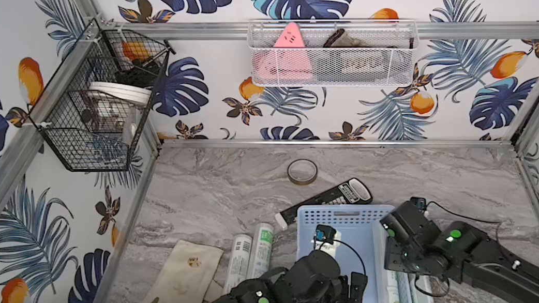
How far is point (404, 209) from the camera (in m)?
0.634
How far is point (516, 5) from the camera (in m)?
0.931
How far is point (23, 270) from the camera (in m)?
0.721
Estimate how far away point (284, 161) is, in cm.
119.1
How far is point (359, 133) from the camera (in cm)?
126.2
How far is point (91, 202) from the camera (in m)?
0.965
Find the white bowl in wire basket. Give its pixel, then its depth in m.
(102, 95), 0.794 m
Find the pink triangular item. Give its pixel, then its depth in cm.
(289, 61), 88.6 cm
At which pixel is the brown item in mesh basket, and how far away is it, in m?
(340, 38), 0.919 m
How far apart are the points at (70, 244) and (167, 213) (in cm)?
25.6
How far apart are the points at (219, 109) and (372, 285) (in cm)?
70.0
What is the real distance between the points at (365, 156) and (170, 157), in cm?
61.1
